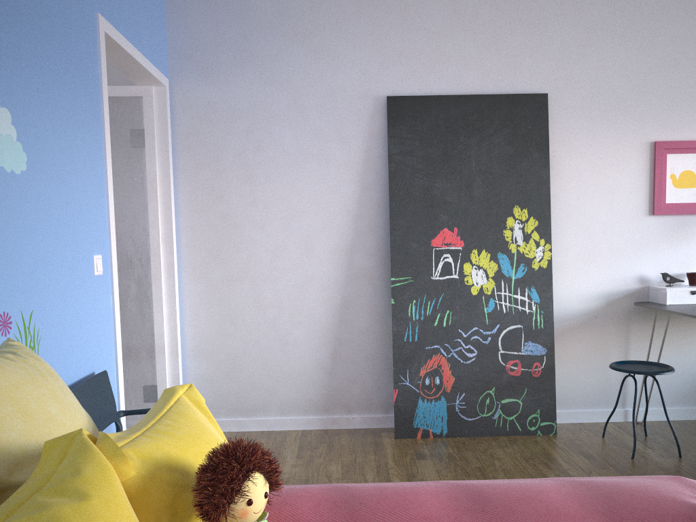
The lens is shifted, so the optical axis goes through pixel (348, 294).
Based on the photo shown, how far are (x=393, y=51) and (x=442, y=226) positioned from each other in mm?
1077

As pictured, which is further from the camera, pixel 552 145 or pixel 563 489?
pixel 552 145

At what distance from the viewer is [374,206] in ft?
11.9

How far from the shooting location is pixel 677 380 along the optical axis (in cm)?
376

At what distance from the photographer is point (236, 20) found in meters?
3.54

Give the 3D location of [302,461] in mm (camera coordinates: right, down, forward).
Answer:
(-245, 890, 3208)

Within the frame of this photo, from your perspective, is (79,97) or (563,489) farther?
(79,97)

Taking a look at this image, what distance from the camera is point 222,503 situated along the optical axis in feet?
3.62

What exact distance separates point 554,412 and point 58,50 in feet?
10.1

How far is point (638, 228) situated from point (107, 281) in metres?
3.03

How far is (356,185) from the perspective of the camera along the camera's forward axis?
11.9 feet

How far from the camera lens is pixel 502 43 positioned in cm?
357

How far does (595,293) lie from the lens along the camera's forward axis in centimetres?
371

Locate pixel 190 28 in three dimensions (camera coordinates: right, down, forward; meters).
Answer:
(-0.92, -1.56, 3.54)

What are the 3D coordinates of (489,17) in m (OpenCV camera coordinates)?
(0.84, -1.64, 3.56)

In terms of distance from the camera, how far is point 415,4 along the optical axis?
11.6ft

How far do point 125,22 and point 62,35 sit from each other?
74cm

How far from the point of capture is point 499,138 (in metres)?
3.56

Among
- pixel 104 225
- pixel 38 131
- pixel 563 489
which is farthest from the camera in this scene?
pixel 104 225

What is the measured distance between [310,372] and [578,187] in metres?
1.98

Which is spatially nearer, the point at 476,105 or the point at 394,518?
the point at 394,518

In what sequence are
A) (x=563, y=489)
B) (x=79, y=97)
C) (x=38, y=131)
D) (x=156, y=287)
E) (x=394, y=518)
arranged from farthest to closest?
(x=156, y=287) > (x=79, y=97) > (x=38, y=131) > (x=563, y=489) > (x=394, y=518)

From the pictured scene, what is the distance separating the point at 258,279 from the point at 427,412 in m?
1.29
